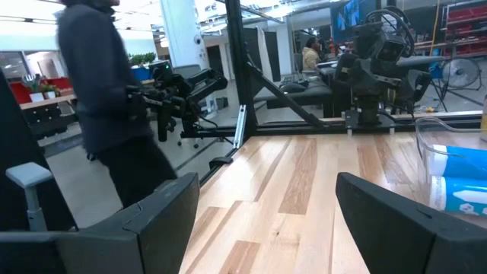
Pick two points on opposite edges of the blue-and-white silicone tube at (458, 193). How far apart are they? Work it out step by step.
Physical size ≈ 4.5 cm
Edge pixels: (457, 211), (460, 178)
Size in the image = √((460 - 457)² + (211 - 178)²) = 33 px
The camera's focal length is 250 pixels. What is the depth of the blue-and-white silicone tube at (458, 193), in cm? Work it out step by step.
Depth = focal length × physical size / size in the image = 250 × 4.5 / 33 = 34.1 cm
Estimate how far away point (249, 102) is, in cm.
79.8
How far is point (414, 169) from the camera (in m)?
0.47
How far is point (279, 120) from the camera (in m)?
0.95
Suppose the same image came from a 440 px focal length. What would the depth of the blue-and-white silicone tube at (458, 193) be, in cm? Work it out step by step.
Depth = focal length × physical size / size in the image = 440 × 4.5 / 33 = 60.0 cm
